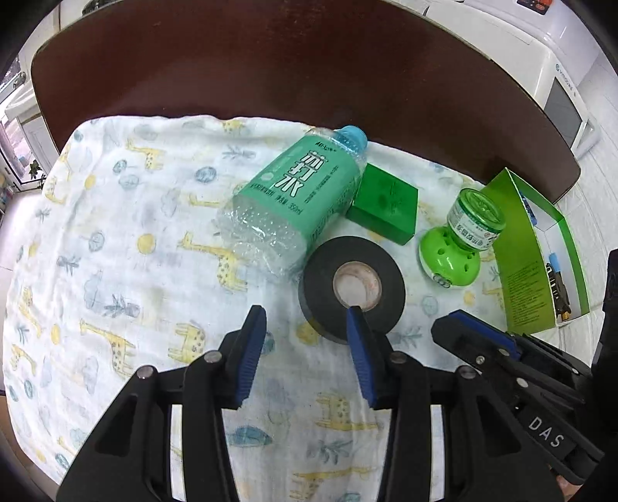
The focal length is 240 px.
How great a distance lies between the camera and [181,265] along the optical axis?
0.492 ft

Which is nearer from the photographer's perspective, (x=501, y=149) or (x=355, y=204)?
(x=355, y=204)

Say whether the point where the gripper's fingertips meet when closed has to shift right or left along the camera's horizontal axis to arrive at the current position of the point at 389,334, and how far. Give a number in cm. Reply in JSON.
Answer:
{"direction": "right", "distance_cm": 6.0}

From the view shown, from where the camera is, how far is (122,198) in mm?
158

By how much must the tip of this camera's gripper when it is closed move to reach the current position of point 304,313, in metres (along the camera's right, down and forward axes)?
(-0.004, 0.005, 0.023)

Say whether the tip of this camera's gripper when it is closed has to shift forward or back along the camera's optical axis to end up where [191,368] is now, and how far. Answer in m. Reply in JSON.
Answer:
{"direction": "back", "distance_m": 0.062}

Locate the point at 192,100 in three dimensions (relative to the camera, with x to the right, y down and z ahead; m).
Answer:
(-0.107, -0.140, 0.164)

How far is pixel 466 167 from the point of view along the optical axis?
23.9 cm

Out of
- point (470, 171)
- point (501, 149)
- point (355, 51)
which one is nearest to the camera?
point (355, 51)

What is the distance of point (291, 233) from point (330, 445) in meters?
0.140

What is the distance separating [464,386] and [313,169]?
0.445 ft

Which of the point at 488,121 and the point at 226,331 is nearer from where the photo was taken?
the point at 226,331

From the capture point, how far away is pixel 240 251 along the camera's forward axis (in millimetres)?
156

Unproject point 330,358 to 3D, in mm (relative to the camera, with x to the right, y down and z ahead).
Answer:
(13, 70, 146)

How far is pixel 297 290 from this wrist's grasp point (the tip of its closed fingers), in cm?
3.4

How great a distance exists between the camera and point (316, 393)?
133mm

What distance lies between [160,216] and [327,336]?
0.157m

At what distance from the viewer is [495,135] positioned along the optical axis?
0.610ft

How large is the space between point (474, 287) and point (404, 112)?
7.49 inches

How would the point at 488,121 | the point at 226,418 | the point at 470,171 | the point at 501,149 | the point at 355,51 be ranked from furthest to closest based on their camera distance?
the point at 470,171 → the point at 501,149 → the point at 488,121 → the point at 355,51 → the point at 226,418

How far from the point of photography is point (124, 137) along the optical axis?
0.167 meters

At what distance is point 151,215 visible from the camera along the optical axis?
0.522 ft

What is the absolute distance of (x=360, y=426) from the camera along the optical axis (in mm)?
127

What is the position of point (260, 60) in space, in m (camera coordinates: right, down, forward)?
(-0.040, -0.155, 0.141)

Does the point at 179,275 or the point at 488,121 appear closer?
the point at 179,275

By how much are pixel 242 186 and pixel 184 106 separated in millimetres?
104

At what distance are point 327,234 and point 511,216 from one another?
234 mm
